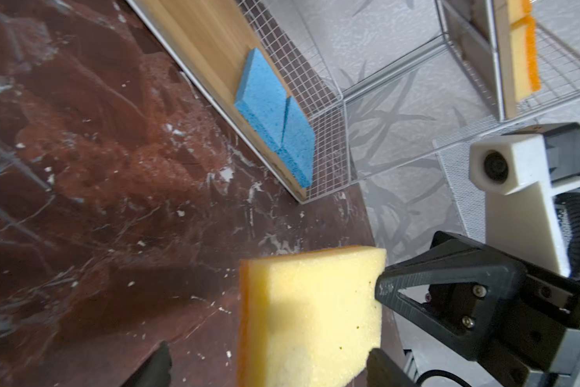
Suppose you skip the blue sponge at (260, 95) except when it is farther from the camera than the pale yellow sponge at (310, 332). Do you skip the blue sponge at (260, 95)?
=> no
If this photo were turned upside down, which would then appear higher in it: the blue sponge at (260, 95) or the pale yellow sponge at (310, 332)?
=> the pale yellow sponge
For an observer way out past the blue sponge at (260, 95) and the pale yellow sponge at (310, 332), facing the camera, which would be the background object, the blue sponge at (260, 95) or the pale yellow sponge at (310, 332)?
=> the pale yellow sponge
